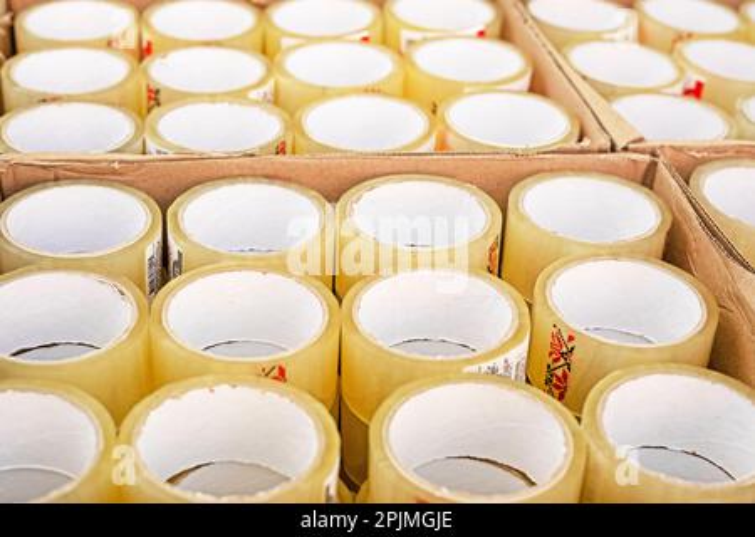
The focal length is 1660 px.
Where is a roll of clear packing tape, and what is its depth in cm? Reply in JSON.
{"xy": [232, 443], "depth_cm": 71.2}
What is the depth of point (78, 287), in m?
0.78
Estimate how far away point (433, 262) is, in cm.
80.3
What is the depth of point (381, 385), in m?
0.74
